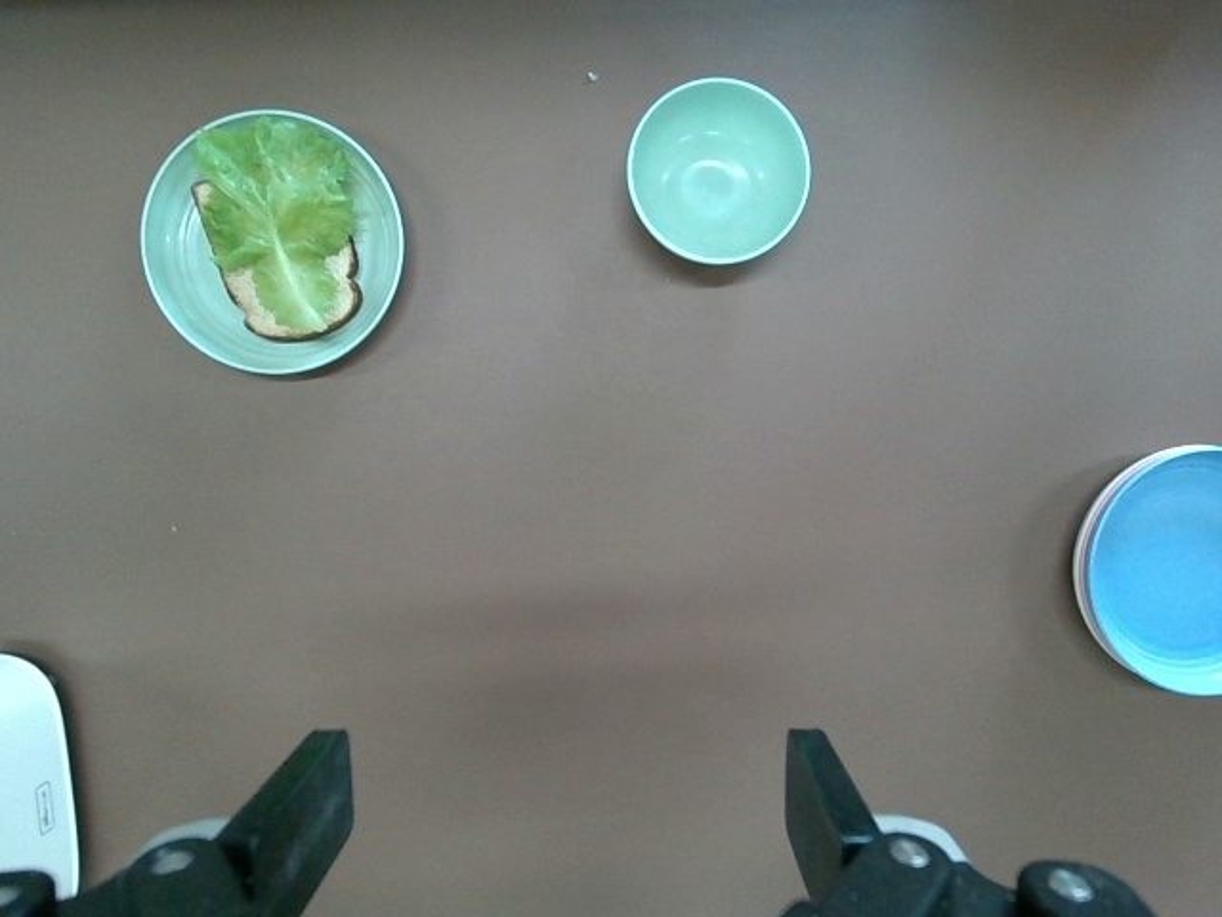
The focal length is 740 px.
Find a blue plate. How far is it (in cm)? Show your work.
Pixel: (1156, 543)
Edges: (1153, 463), (1153, 682)
Size in the image = 682 − 463 = 219 px
True size ≈ 17.7 cm
Distance from the camera = focal length × true size ÷ size in the image = 740 × 17.7 ÷ 219 = 59.8 cm
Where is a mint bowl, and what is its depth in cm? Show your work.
Pixel: (718, 153)
Edges: (653, 105), (783, 236)
Size in the image = √((783 − 653)² + (236 − 105)²) = 185 px
True size ≈ 13.8 cm
Distance from the camera = focal length × true size ÷ size in the image = 740 × 13.8 ÷ 185 = 55.2 cm
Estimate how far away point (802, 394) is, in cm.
60.1
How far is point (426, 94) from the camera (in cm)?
58.2
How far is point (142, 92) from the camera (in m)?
0.579
